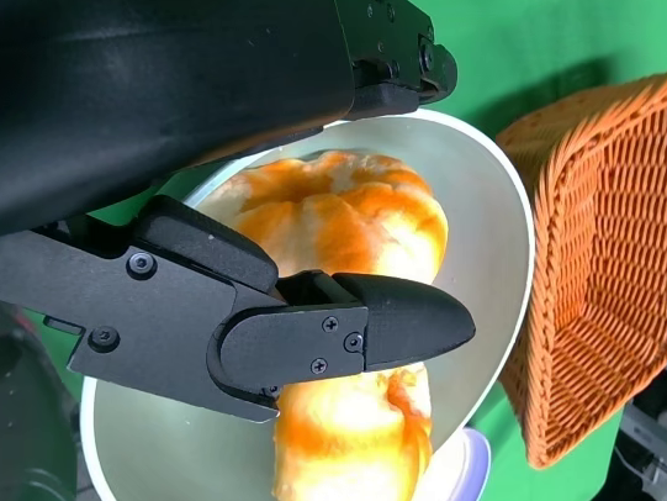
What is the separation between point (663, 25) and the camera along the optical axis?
35.3cm

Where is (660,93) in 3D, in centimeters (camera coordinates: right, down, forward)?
(17.3, -8.3, 24.1)

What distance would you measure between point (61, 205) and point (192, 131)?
2.1cm

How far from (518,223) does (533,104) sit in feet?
0.407

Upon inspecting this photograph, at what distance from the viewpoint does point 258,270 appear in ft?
0.351

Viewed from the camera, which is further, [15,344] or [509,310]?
[15,344]

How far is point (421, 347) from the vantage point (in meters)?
0.120

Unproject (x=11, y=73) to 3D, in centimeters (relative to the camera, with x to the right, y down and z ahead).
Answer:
(-4.0, -2.2, 6.2)

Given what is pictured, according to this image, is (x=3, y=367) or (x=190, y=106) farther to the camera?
(x=3, y=367)

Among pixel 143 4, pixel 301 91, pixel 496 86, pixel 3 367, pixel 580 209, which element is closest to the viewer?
pixel 143 4

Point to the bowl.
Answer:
(487, 246)

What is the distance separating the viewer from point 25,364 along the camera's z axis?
0.576 metres

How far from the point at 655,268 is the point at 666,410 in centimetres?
123.6

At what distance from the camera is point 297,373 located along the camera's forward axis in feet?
0.360

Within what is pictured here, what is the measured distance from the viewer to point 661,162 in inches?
13.65

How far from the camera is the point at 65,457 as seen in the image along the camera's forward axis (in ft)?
1.567

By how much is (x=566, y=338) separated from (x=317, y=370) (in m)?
0.403

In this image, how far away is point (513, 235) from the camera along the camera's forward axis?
0.245 metres
